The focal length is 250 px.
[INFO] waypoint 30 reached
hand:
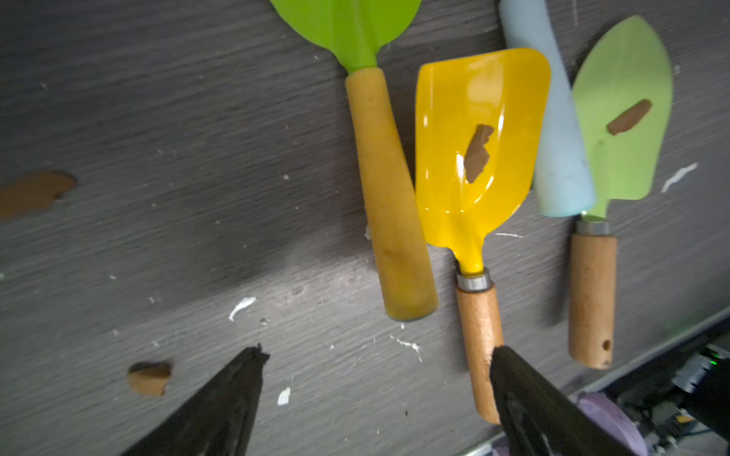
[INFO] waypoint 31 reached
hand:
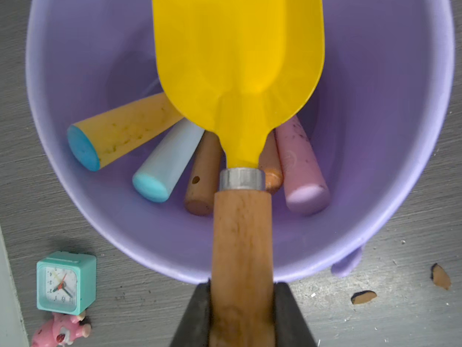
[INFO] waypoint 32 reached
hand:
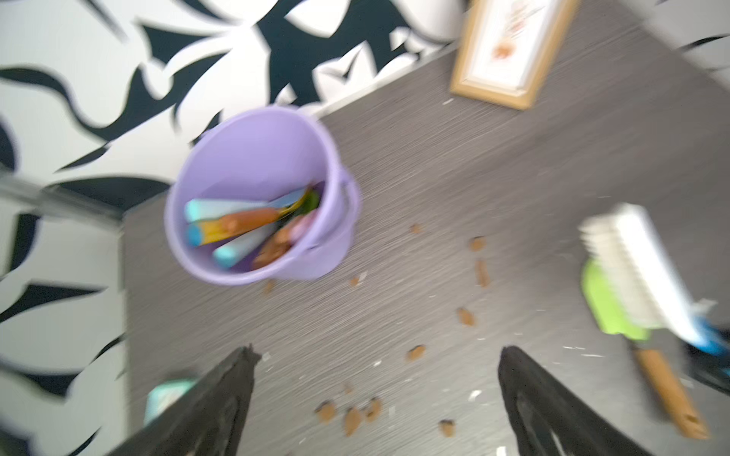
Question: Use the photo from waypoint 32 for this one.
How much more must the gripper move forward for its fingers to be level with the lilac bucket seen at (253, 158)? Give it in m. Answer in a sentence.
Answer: Along the gripper's pointing direction, the lilac bucket seen at (253, 158) lies ahead of the fingertips by 0.305 m.

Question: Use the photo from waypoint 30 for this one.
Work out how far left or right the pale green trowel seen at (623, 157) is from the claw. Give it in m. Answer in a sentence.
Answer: Laterally, the pale green trowel seen at (623, 157) lies away from the gripper tips by 0.156 m right.

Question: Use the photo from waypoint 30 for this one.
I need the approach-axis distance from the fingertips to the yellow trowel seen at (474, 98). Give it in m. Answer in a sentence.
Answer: The forward offset of the yellow trowel seen at (474, 98) from the gripper's fingertips along the approach axis is 0.060 m.

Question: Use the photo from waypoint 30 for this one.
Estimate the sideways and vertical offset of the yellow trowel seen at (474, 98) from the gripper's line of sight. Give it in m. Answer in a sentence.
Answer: The end effector points straight at the yellow trowel seen at (474, 98) after shifting 0.045 m right and 0.082 m up.

